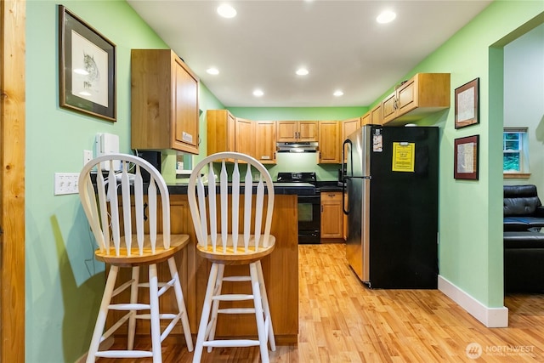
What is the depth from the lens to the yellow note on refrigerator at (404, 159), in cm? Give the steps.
Opposite edges: (403, 141), (403, 172)
Physical span across the line of sight ≈ 30.0 cm
Span in pixels = 172 - 141 = 31 px
Focal length ≈ 260 px
Distance from the camera = focal length * physical span / span in pixels = 260 * 30.0 / 31 = 251.6 cm
